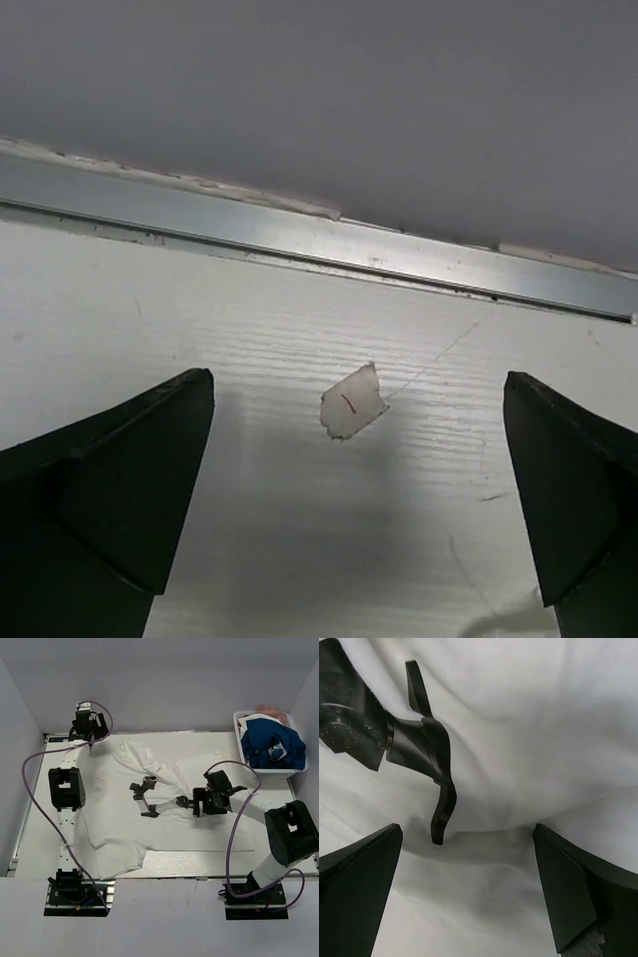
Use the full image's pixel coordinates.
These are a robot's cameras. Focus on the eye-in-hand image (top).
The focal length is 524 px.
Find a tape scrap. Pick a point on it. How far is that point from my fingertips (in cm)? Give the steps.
Where the fingertips would meet: pixel (355, 383), depth ≈ 14.9 cm
Tape scrap: pixel (353, 401), depth ≈ 21.0 cm
Forward = object depth − fingertip depth = 21.0 − 14.9 = 6.1 cm
Right of the fingertips ≈ -0.3 cm
Down from the fingertips ≈ 1.5 cm
Distance = √(forward² + right² + down²) = √(6.1² + (-0.3)² + 1.5²) = 6.3 cm
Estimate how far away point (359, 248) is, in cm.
22.8
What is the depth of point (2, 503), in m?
0.067
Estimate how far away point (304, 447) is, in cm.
20.4
